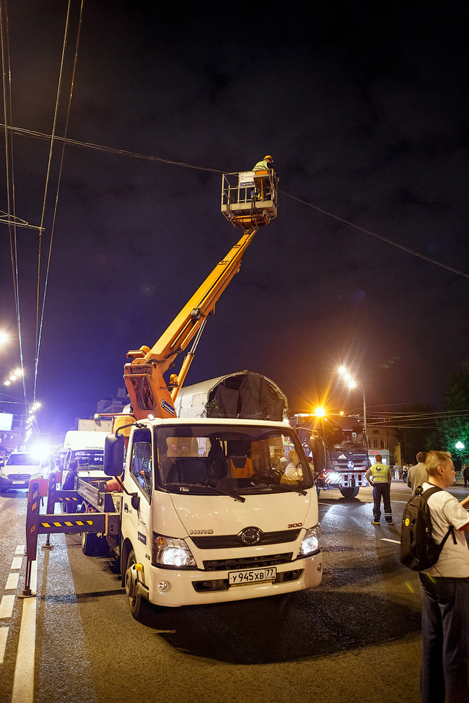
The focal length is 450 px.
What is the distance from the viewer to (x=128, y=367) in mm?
9641

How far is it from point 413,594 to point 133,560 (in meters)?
3.43

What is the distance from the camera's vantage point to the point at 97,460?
41.5 ft

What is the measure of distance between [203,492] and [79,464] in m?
8.79

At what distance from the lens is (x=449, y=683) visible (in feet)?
9.25

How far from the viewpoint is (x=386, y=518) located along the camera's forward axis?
11.0 meters

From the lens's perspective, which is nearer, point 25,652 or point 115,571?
point 25,652

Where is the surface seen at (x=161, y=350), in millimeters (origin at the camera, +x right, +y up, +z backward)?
(-1604, 24, -9828)

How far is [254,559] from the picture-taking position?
4.20 meters

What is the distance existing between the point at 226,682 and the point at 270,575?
1.00 m

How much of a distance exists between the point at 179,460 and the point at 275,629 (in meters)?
1.91

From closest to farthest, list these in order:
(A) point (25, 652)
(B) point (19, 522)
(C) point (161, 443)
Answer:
1. (A) point (25, 652)
2. (C) point (161, 443)
3. (B) point (19, 522)

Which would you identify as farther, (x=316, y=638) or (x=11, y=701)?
(x=316, y=638)

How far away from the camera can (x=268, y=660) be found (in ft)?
12.4

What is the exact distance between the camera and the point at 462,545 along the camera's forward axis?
3.04 meters

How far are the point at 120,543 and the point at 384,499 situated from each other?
762cm

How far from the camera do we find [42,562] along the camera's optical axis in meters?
7.01

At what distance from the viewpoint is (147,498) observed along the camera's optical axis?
4488 millimetres

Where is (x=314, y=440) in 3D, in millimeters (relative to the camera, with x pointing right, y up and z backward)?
(973, -1087, -5477)

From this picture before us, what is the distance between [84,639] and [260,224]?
10.3 metres

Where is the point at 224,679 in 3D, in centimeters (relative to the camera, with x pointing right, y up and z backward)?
(-8, -253, -346)

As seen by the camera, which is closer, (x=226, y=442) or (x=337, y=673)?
(x=337, y=673)

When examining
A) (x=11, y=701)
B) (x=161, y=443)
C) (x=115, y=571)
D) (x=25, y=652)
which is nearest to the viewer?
(x=11, y=701)
